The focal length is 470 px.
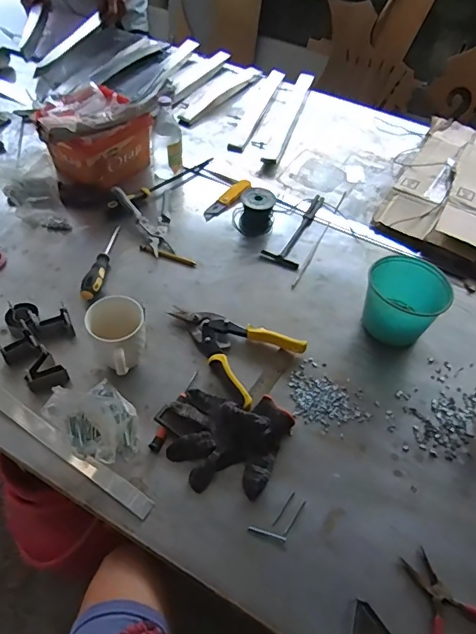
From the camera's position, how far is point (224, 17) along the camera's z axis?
1.998 metres

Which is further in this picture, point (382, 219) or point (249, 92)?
point (249, 92)

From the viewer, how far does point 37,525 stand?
0.928 m

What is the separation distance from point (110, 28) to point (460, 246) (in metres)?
1.229

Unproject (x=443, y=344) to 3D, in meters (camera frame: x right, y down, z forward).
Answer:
(0.358, 0.047, 0.817)

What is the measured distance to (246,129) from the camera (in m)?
1.211

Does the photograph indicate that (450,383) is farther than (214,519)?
Yes

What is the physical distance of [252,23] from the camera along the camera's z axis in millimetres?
1969

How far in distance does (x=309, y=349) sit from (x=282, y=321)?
7.2cm

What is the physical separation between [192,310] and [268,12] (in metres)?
1.663

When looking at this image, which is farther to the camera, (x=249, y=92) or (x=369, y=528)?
(x=249, y=92)

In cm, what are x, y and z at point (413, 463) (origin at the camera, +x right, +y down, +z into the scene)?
(25.4, 21.2, 67.9)

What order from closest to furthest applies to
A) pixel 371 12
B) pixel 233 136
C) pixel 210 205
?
pixel 210 205
pixel 233 136
pixel 371 12

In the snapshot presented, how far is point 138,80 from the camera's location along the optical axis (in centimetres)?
133.6

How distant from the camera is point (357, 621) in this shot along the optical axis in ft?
1.800

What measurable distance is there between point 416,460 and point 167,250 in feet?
1.877

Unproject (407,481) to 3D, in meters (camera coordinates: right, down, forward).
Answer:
(0.238, 0.232, 0.661)

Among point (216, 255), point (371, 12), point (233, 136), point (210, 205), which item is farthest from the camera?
point (371, 12)

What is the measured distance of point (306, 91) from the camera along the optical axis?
52.83 inches

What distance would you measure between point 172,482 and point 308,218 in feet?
2.023

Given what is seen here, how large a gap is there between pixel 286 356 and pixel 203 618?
643mm

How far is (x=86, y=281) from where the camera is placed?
2.700 ft

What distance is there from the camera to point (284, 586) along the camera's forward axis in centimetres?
57.5
